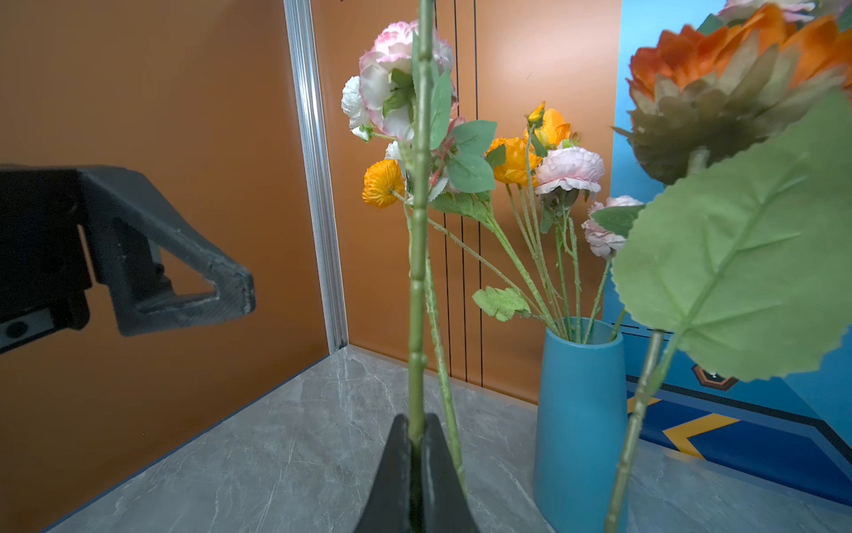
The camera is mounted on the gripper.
will need to grip the big leaf seen at <471, 174>, how wide is it
A. 2.1 centimetres B. 0.8 centimetres C. 1.3 centimetres D. 3.3 centimetres
D
What's the range from the camera to the long green flower stem seen at <643, 391>?
A. 1.8 centimetres B. 3.4 centimetres C. 6.5 centimetres D. 12.6 centimetres
D
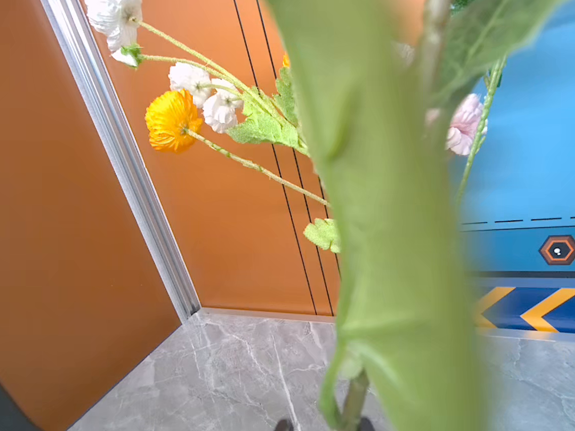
will need to grip the yellow-orange flower seen at <173, 115>, how wide is it
A. 5.4 centimetres B. 2.7 centimetres C. 0.7 centimetres D. 1.4 centimetres
A
What's the range from the camera to the yellow-orange flower seen at <173, 115>?
A. 68.3 centimetres B. 34.0 centimetres C. 136.8 centimetres D. 17.0 centimetres
B
